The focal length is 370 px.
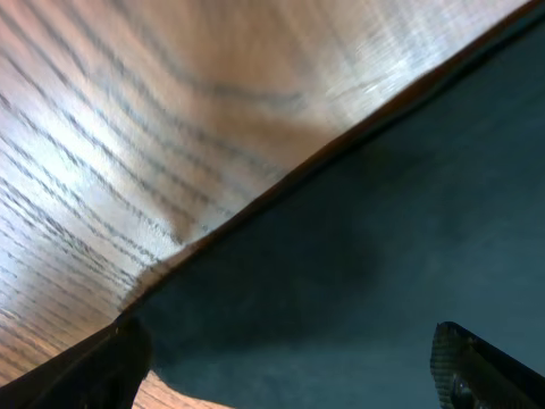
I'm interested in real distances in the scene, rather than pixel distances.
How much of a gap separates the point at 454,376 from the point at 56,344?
0.129m

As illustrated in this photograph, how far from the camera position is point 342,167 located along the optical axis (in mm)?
106

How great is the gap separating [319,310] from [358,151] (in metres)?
0.058

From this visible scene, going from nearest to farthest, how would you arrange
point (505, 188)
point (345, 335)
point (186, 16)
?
point (186, 16), point (505, 188), point (345, 335)

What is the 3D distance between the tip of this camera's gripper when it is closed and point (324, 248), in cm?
3.2

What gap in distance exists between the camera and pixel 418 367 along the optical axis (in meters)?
0.144

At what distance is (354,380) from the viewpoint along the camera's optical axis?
145 mm

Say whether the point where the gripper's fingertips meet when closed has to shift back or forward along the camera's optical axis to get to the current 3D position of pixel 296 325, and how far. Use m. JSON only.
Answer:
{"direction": "forward", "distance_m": 0.036}

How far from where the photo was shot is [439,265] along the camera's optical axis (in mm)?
122

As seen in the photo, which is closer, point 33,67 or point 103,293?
point 33,67

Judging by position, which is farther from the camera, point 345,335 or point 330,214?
point 345,335

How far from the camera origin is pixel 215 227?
0.114 m

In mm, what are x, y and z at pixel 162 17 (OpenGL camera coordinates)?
(-26, 44, -88)

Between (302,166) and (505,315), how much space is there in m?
0.099

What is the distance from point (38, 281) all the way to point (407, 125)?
123 mm

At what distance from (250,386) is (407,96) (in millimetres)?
120

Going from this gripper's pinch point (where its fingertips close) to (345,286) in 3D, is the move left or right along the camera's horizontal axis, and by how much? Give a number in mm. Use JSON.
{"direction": "right", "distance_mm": 21}

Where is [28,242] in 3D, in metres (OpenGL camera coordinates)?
(-0.073, -0.011, -0.114)

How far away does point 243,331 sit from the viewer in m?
0.131

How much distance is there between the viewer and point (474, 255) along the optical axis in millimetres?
120

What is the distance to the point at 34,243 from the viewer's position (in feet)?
0.376

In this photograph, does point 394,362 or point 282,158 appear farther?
point 394,362

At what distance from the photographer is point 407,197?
0.360ft

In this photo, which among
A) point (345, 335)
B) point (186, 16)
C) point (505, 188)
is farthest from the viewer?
point (345, 335)

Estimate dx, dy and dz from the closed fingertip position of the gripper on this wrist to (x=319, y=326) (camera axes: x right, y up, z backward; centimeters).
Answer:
(1.3, -1.0, -3.7)

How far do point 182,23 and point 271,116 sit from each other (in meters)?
0.031

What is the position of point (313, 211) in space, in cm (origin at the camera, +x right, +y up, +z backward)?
(1.3, -0.2, -11.1)
